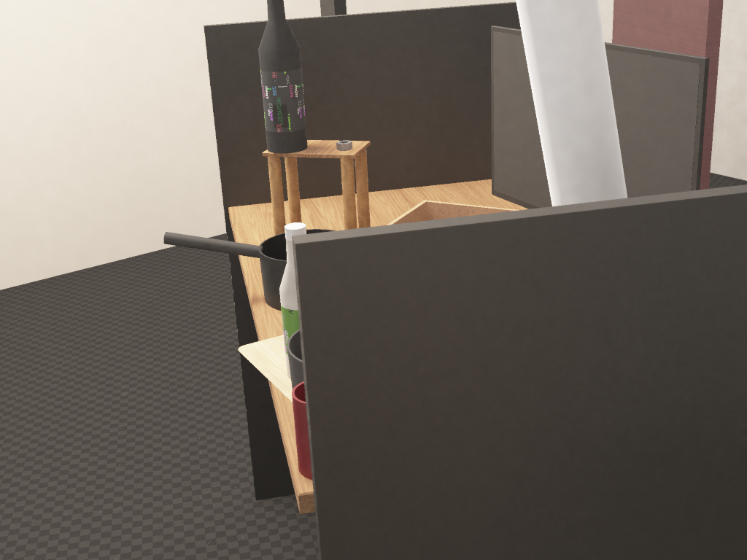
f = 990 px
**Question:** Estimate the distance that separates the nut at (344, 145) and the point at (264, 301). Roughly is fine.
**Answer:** 33 centimetres

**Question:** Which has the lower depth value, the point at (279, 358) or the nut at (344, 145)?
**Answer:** the point at (279, 358)

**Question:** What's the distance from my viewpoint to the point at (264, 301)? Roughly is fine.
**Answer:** 175 centimetres

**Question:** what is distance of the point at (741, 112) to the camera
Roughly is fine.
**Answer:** 496 centimetres

